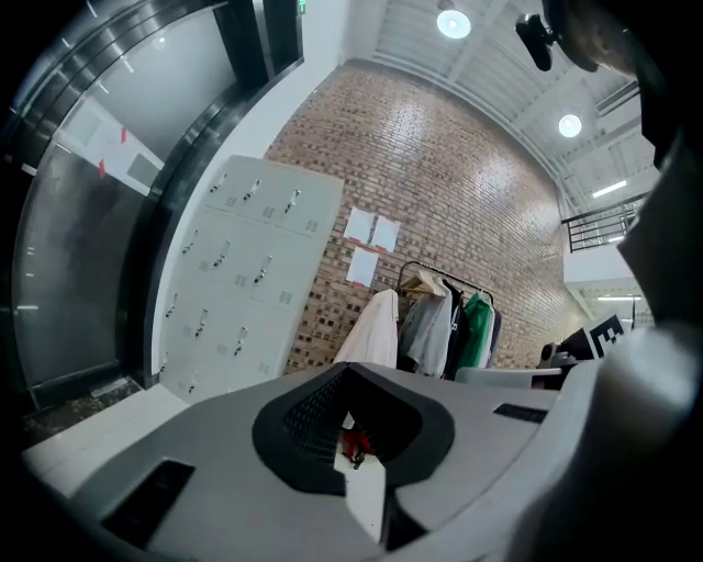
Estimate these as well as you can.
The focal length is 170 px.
Which of the point at x=293, y=344 or the point at x=387, y=128 is the shorter distance from the camera? -> point at x=293, y=344
Of the lockers near x=242, y=274 and the point at x=389, y=303, which is a longer way from the camera? -> point at x=389, y=303
From the camera's viewpoint, is the point at x=314, y=169 closer in than the point at x=498, y=261? Reply YES or NO. -> YES
What distance separates the point at x=387, y=267 from the camera (centimeters)? -> 144
